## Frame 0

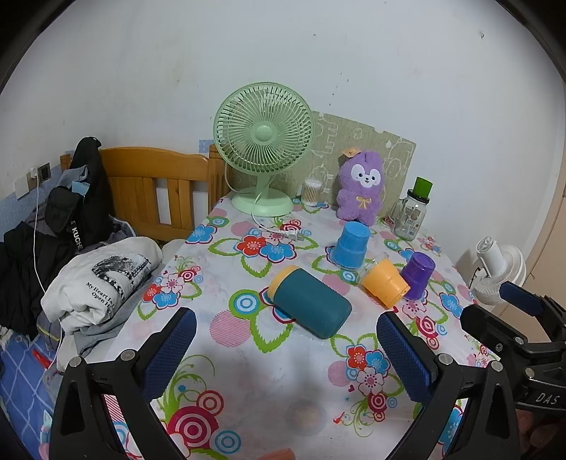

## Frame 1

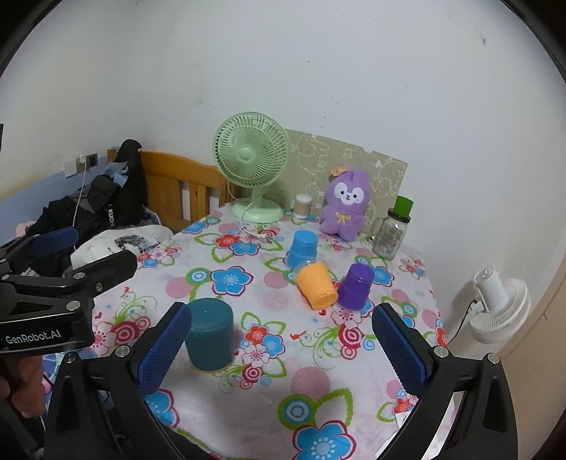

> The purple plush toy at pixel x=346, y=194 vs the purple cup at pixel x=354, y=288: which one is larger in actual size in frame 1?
the purple plush toy
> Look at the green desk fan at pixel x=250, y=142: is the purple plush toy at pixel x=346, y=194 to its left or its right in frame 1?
right
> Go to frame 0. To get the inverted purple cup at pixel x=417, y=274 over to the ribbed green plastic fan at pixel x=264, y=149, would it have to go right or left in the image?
left
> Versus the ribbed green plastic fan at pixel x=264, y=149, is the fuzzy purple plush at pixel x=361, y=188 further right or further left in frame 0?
right
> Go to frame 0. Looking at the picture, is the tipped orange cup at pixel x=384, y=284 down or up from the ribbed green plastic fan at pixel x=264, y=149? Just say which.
down
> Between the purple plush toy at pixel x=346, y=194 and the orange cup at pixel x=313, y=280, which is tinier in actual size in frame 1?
the orange cup
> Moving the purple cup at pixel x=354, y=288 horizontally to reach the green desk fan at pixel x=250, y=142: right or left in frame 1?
left
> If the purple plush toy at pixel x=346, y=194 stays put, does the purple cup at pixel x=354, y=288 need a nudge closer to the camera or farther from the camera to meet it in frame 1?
farther
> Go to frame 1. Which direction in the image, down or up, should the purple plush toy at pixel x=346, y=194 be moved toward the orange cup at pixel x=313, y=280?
down
